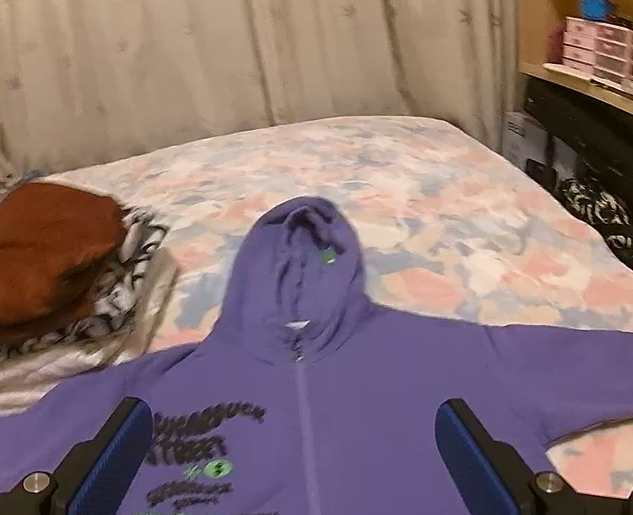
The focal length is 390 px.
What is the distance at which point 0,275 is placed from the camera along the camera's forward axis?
1.381 ft

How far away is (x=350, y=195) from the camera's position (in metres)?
0.950

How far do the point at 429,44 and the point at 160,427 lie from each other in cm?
159.7

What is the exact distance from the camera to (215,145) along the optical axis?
53.47 inches

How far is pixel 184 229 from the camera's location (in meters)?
0.854

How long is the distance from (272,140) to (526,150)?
3.564 ft

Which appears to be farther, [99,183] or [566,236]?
[99,183]

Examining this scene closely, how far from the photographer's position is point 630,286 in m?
0.592

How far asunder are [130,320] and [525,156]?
165.4cm

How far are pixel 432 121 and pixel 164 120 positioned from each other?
3.514ft

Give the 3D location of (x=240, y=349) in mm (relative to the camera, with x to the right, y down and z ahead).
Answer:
(-106, 127, 532)

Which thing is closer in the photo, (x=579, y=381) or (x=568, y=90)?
(x=579, y=381)

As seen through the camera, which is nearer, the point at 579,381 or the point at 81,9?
the point at 579,381

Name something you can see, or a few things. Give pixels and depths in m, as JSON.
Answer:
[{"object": "flowered bedspread", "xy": [465, 219], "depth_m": 0.852}, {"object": "curtain", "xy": [178, 14], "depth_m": 1.252}, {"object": "purple hoodie", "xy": [369, 461], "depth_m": 0.385}]

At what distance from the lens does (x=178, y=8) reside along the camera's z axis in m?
1.239

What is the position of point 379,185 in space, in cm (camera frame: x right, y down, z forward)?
(16.1, -18.5, 98.7)

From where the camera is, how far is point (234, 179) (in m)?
1.072

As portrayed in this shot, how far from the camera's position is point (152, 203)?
994mm
